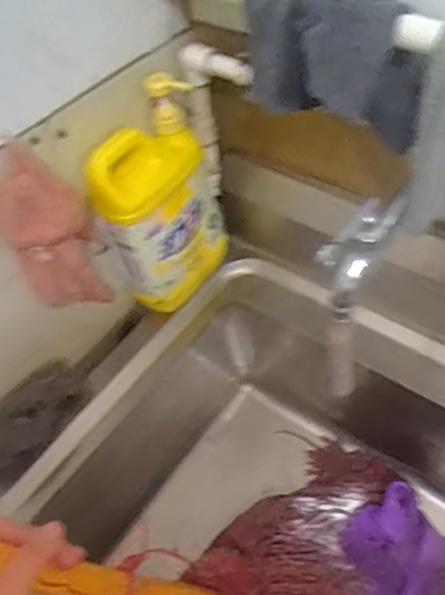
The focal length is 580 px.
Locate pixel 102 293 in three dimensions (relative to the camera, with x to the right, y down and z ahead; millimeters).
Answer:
(-140, -4, 696)

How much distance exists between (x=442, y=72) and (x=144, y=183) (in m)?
0.305

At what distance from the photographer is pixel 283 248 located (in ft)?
2.808

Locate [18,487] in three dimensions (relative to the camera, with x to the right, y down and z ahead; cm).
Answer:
(-22.1, 20.5, 64.2)

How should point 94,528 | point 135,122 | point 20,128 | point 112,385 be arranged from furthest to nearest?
point 94,528, point 112,385, point 135,122, point 20,128

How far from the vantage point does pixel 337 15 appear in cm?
46.1

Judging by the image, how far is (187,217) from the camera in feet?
2.193

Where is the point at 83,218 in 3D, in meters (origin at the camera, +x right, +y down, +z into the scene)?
(-0.139, -0.079, 0.598)

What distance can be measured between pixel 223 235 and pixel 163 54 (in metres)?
0.225

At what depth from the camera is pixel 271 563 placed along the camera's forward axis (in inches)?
27.14

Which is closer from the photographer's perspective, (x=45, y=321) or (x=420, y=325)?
(x=45, y=321)

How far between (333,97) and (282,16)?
0.081 meters

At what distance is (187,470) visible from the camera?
2.743 ft

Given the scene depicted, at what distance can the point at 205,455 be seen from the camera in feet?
2.784

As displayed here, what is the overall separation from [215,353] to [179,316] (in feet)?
0.262

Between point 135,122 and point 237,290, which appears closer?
point 135,122

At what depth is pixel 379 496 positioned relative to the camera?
742 mm

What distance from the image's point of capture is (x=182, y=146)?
64.2cm

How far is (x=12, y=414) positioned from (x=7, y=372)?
6.0 centimetres

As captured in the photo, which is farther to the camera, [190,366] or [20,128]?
[190,366]

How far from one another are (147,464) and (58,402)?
19.0 cm

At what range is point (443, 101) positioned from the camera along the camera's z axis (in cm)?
45.1

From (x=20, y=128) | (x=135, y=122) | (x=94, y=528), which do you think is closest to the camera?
(x=20, y=128)
